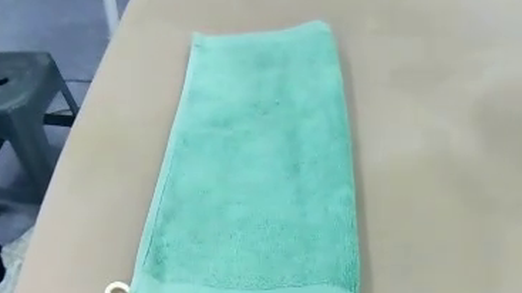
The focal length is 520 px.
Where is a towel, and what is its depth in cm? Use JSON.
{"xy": [258, 189], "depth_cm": 44.9}
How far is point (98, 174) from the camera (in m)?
0.45
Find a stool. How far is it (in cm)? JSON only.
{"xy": [16, 97], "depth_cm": 120.2}
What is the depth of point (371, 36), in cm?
61.2
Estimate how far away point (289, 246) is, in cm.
41.0
